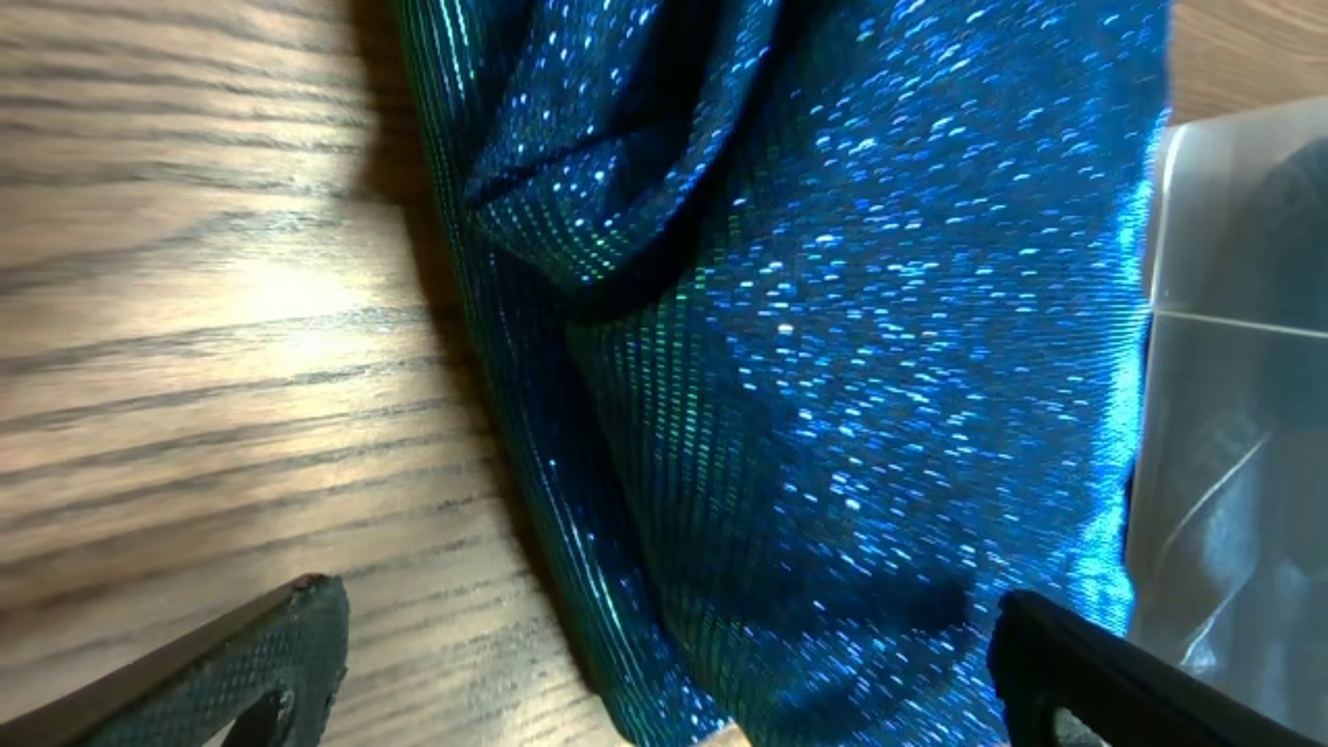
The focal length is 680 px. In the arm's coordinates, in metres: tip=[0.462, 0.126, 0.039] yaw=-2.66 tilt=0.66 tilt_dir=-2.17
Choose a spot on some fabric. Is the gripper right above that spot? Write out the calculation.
Fabric: at (795, 198)
Going straight down, the gripper lands at: (571, 545)
Offset right in the picture ≈ 0.015 m
Offset up in the picture ≈ 0.057 m
Picture right, in the arm's axes = (cos(yaw), sin(yaw)) = (cos(-2.66), sin(-2.66)) = (-0.886, -0.463)
Picture up, in the arm's axes = (-sin(yaw), cos(yaw)) = (0.463, -0.886)
Move = offset right · picture right + offset up · picture up = 0.015 · (-0.886, -0.463) + 0.057 · (0.463, -0.886) = (0.013, -0.057) m
Target = tip + move = (0.462, 0.126) + (0.013, -0.057) = (0.475, 0.069) m
Length of the move = √(0.013² + (-0.057)²) = 0.058 m
Lined up (within 0.02 m)? 0.058 ≥ 0.02, so no
